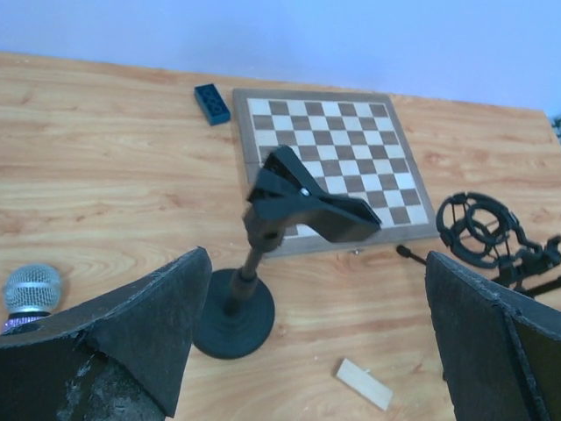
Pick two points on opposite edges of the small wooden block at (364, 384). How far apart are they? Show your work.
True size ≈ 7.5 cm
Edges: (340, 367), (389, 402)
Apparent size = √((389 - 340)² + (402 - 367)²) = 60 px
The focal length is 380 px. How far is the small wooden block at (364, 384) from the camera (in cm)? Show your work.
Depth = focal length · true size / apparent size = 380 · 7.5 / 60 = 47.5 cm
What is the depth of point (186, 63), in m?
0.607
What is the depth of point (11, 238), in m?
0.435
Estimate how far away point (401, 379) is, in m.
0.498
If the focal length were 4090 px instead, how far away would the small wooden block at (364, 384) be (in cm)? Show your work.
Depth = focal length · true size / apparent size = 4090 · 7.5 / 60 = 511.2 cm
